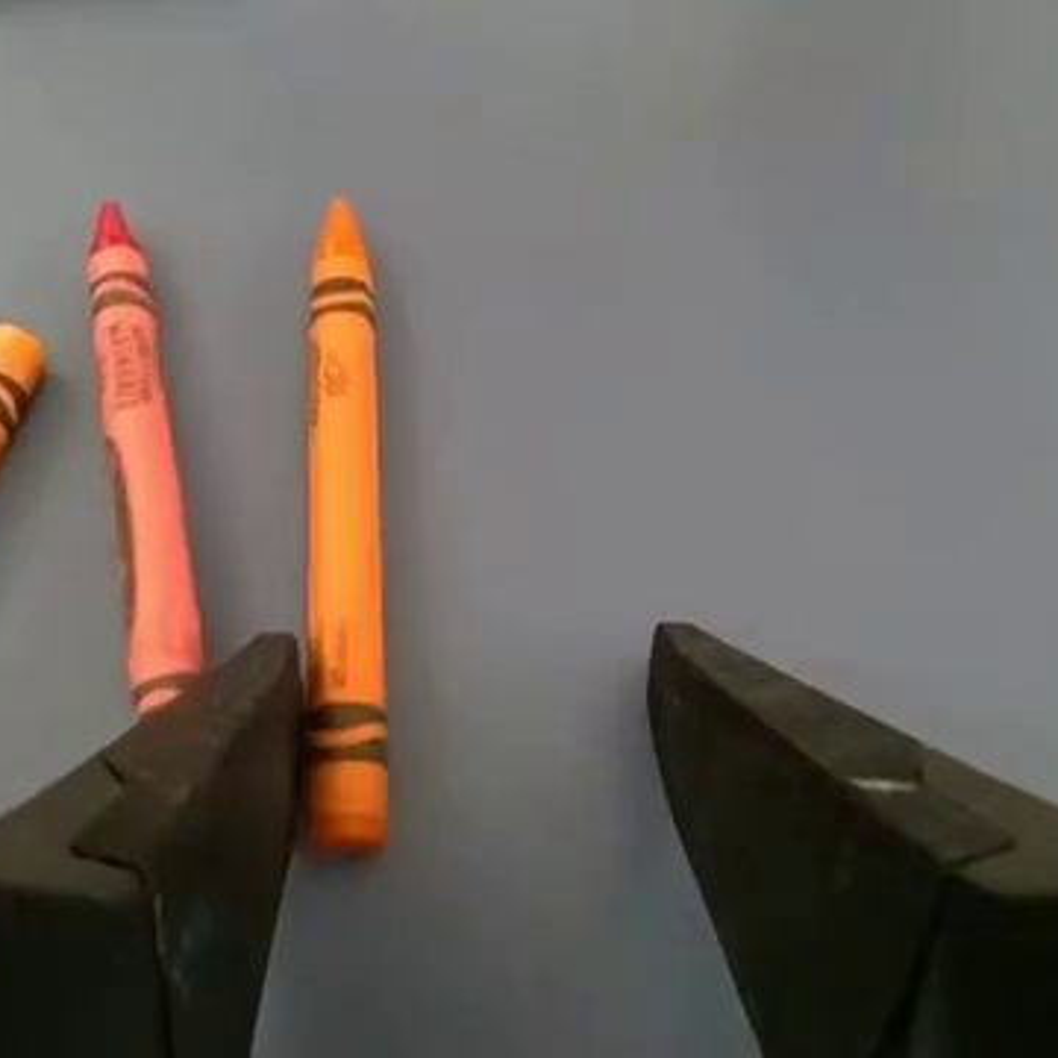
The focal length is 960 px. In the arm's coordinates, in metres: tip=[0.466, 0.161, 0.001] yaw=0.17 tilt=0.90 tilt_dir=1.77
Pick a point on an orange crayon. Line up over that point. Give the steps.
Orange crayon: at (345, 515)
Where the gripper would land: (480, 693)
Gap right in the image ≈ -0.016 m
Gap up in the image ≈ 0.018 m
Image right, in the arm's axes = (cos(yaw), sin(yaw)) = (cos(0.17), sin(0.17)) = (0.986, 0.169)
Image up, in the arm's axes = (-sin(yaw), cos(yaw)) = (-0.169, 0.986)
Move = gap right · image right + gap up · image up = -0.016 · (0.986, 0.169) + 0.018 · (-0.169, 0.986) = (-0.019, 0.015) m
Target = tip + move = (0.466, 0.161) + (-0.019, 0.015) = (0.447, 0.176) m
Distance to move = √((-0.019)² + 0.015²) = 0.024 m
Lined up to begin with (within 0.02 m)? 0.024 ≥ 0.02, so no
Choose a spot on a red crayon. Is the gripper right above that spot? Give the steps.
Red crayon: at (139, 486)
Where the gripper would land: (480, 693)
Gap right in the image ≈ -0.041 m
Gap up in the image ≈ 0.023 m
Image right, in the arm's axes = (cos(yaw), sin(yaw)) = (cos(0.17), sin(0.17)) = (0.986, 0.169)
Image up, in the arm's axes = (-sin(yaw), cos(yaw)) = (-0.169, 0.986)
Move = gap right · image right + gap up · image up = -0.041 · (0.986, 0.169) + 0.023 · (-0.169, 0.986) = (-0.044, 0.016) m
Target = tip + move = (0.466, 0.161) + (-0.044, 0.016) = (0.422, 0.177) m
Distance to move = √((-0.044)² + 0.016²) = 0.047 m
Lined up (within 0.02 m)? 0.047 ≥ 0.02, so no
